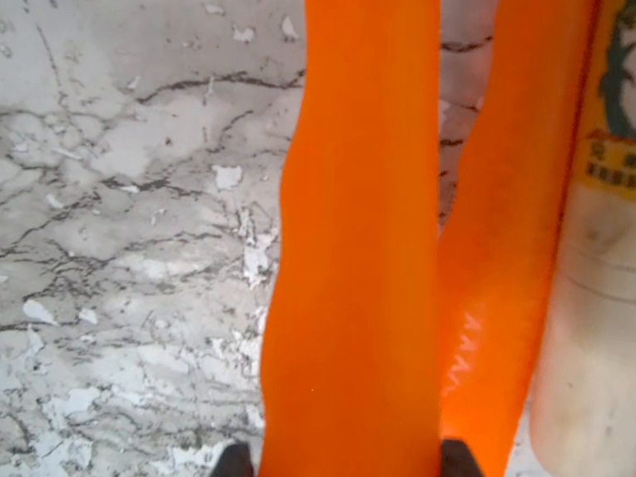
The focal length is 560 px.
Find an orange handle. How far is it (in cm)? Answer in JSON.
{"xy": [500, 236], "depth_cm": 11.4}
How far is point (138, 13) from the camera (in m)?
0.12
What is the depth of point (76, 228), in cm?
13.9
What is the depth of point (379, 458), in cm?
7.9
